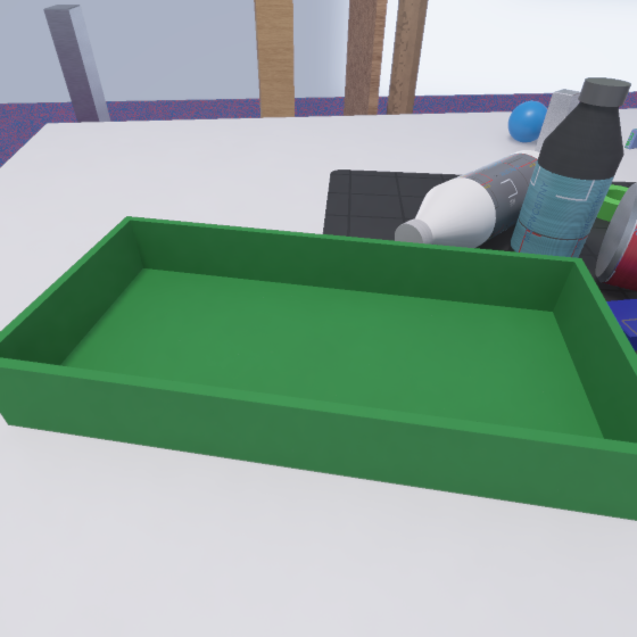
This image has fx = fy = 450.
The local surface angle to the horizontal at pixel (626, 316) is 0 deg.
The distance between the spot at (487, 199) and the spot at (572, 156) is 70 millimeters.
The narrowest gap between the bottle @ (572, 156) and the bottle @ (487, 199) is 7 millimeters.
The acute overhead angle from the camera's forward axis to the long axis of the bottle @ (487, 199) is 47 deg.
